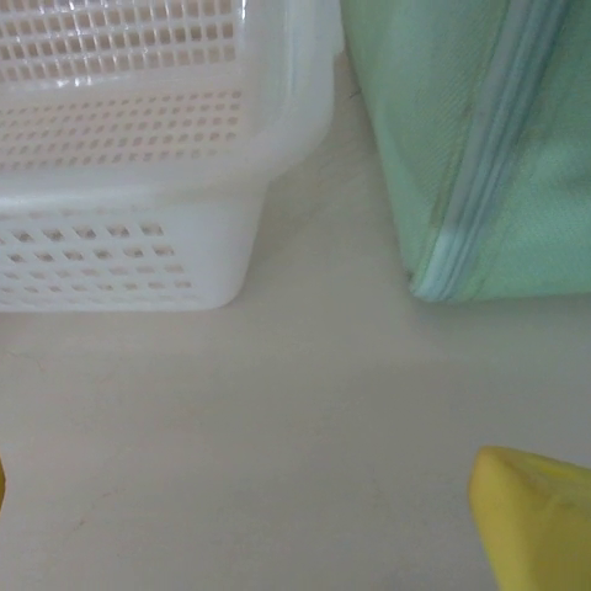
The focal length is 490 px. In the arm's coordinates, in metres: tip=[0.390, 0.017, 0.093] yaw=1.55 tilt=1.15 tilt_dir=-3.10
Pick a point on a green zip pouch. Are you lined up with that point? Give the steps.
Green zip pouch: at (505, 148)
Going straight down, the gripper lands at: (265, 554)
Error right in the image: about 0.071 m
Error up in the image: about 0.078 m
Image right, in the arm's axes = (cos(yaw), sin(yaw)) = (cos(1.55), sin(1.55)) = (0.021, 1.000)
Image up, in the arm's axes = (-sin(yaw), cos(yaw)) = (-1.000, 0.021)
Move = error right * image right + error up * image up = 0.071 * (0.021, 1.000) + 0.078 * (-1.000, 0.021) = (-0.077, 0.073) m
Target = tip + move = (0.390, 0.017) + (-0.077, 0.073) = (0.313, 0.090) m
Distance to move = sqrt((-0.077)^2 + 0.073^2) = 0.106 m
Lined up (within 0.02 m)? 0.106 >= 0.02, so no
